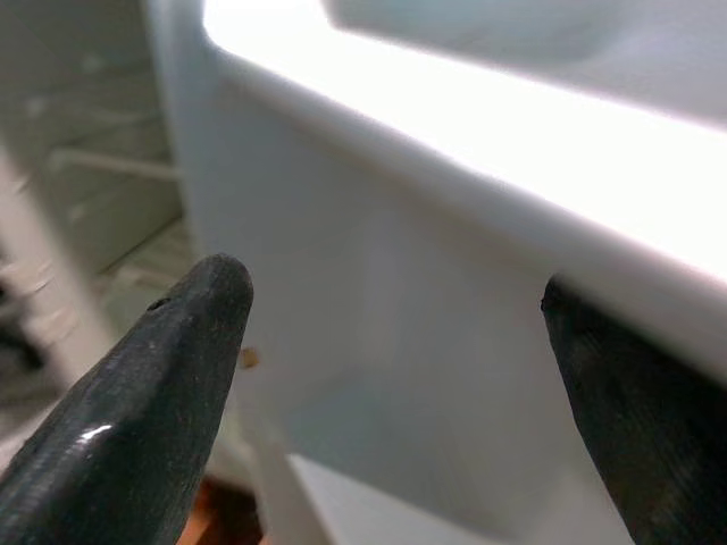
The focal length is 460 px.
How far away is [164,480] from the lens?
62 mm

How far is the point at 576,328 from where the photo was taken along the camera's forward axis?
83 mm

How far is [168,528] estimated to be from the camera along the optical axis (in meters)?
0.065

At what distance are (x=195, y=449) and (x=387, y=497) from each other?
17.0cm

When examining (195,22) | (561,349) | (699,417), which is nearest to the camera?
(699,417)

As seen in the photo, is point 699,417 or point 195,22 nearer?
point 699,417

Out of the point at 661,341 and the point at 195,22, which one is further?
the point at 195,22

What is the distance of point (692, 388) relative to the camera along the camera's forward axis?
0.062m

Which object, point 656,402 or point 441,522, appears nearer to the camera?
point 656,402

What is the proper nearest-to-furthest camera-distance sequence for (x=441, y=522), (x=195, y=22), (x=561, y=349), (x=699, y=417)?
(x=699, y=417) < (x=561, y=349) < (x=195, y=22) < (x=441, y=522)

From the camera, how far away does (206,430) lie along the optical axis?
2.97 inches

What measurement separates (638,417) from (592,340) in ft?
0.048

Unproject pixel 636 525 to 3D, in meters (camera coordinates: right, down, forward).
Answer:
(0.040, 0.038, 0.068)

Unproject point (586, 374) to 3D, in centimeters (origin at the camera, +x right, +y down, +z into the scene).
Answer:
(3.8, 1.8, 7.9)

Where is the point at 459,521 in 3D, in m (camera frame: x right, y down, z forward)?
(0.042, 0.112, 0.203)

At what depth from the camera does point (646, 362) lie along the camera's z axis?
0.222 feet

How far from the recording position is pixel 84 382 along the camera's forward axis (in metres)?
0.061

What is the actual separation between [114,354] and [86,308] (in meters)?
0.636

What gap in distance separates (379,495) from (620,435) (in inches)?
6.75

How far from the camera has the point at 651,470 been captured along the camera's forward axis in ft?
0.214

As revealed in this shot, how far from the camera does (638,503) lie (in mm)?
68

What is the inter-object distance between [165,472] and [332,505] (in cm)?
17.8

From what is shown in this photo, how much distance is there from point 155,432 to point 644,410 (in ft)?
0.223
